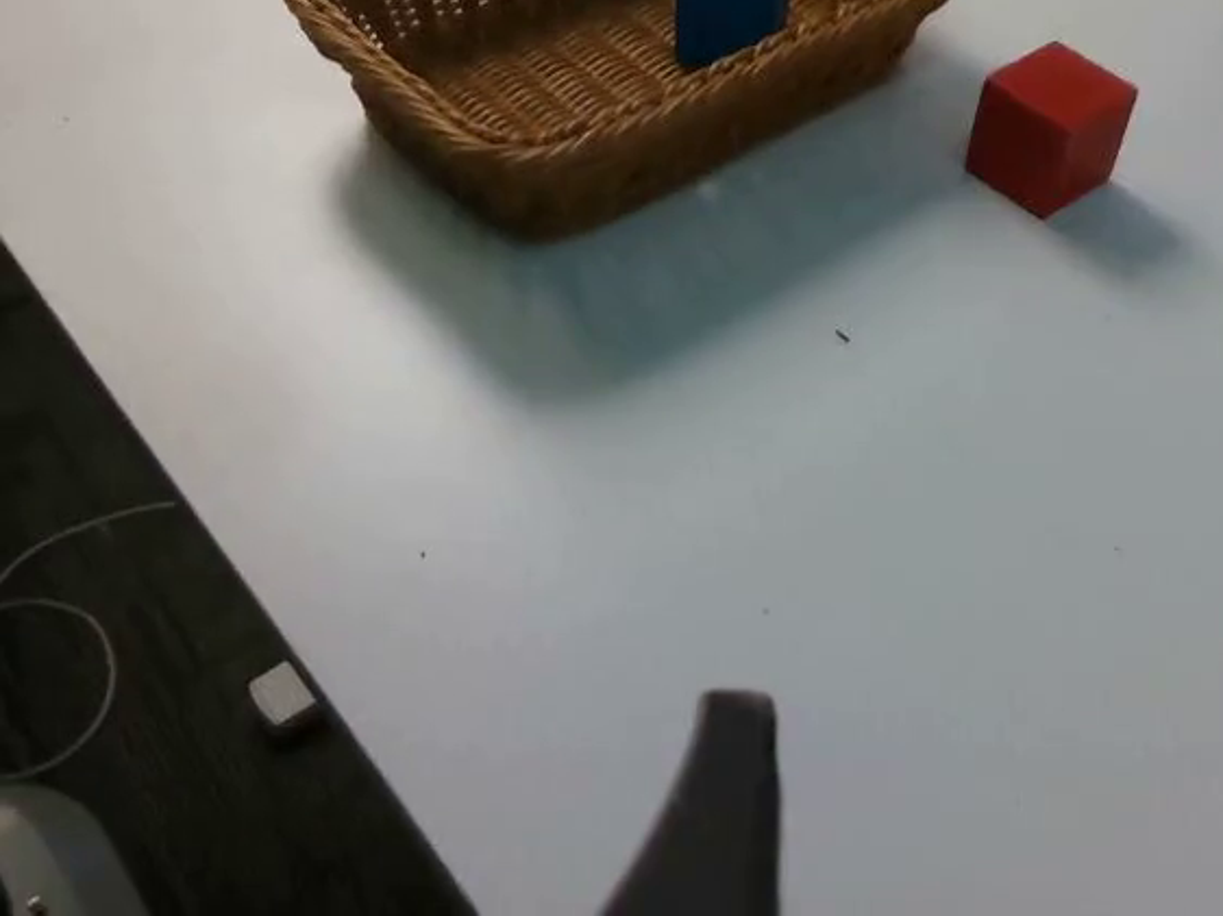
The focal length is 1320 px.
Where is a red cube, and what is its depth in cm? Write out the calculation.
Pixel: (1052, 112)
Opposite edges: (1009, 197), (1087, 61)
Size in the image = sqrt((1087 - 1009)^2 + (197 - 61)^2) = 157 px
Real size ≈ 6.8 cm
Distance = focal length * real size / size in the image = 1320 * 6.8 / 157 = 57.2 cm
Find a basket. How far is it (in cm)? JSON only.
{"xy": [495, 22], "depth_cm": 67.7}
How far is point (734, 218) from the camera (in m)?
0.60
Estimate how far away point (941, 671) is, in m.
0.44
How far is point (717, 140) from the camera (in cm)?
60.3
